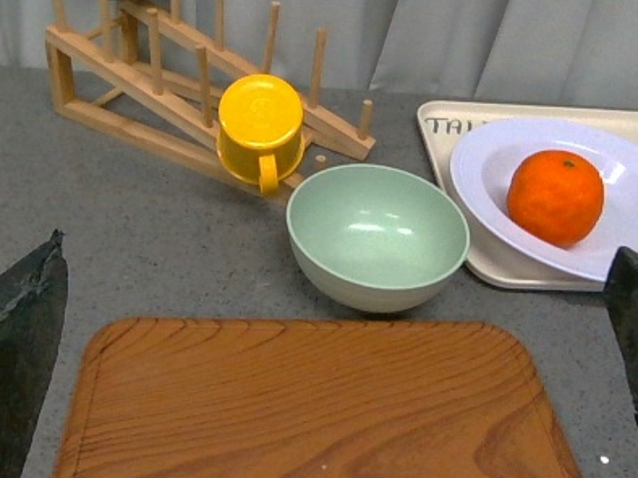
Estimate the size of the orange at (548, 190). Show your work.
Actual span: about 7.4 cm
Edge pixels: (514, 174), (599, 216)
Apparent span = sqrt((599 - 514)^2 + (216 - 174)^2) = 95 px
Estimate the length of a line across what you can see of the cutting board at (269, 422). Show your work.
Actual span: about 30.4 cm
Edge pixels: (67, 422), (557, 422)
Apparent span = 557 - 67 = 490 px
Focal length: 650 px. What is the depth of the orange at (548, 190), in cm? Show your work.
Distance = focal length * actual span / apparent span = 650 * 7.4 / 95 = 50.6 cm
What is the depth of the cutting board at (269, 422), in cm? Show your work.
Distance = focal length * actual span / apparent span = 650 * 30.4 / 490 = 40.3 cm
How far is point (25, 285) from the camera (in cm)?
8.5
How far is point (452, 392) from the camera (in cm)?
41.8
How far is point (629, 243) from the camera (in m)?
0.56
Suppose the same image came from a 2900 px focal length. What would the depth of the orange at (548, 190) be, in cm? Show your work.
Distance = focal length * actual span / apparent span = 2900 * 7.4 / 95 = 225.9 cm
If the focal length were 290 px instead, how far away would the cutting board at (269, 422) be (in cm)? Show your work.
Distance = focal length * actual span / apparent span = 290 * 30.4 / 490 = 18.0 cm
